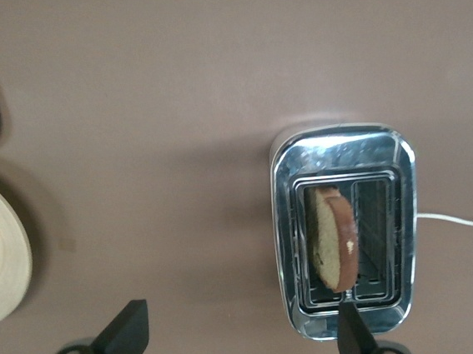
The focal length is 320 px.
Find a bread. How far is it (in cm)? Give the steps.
Pixel: (331, 230)
Edge pixels: (328, 186), (336, 291)
Apparent size = √((336 - 328)² + (291 - 186)²) = 105 px
True size ≈ 10.7 cm
Depth = focal length × true size / apparent size = 320 × 10.7 / 105 = 32.6 cm
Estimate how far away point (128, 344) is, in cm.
12.7
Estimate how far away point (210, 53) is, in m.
0.481
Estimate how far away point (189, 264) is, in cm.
55.8
